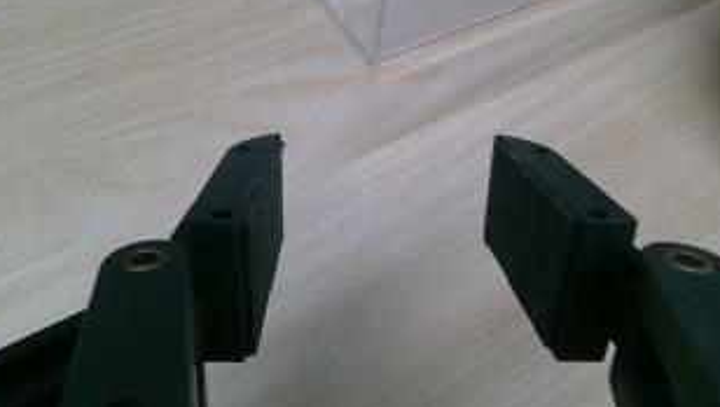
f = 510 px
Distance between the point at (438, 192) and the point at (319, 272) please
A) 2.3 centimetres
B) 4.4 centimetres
B)
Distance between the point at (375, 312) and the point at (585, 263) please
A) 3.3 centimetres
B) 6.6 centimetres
B)
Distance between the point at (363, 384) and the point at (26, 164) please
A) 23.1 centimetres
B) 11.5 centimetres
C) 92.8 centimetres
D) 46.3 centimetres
B)
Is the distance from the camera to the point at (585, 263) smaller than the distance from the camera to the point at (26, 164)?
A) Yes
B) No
A)
